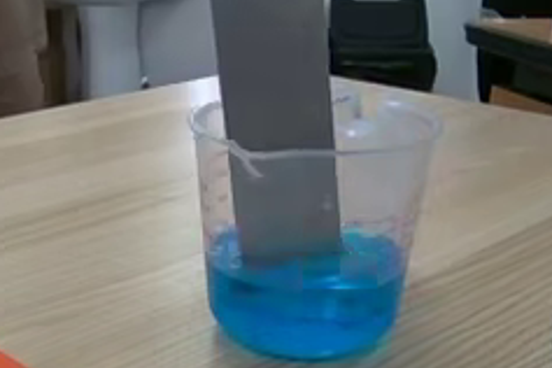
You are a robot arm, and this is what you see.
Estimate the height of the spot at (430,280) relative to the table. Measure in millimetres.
0 mm

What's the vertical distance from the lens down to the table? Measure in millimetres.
168 mm

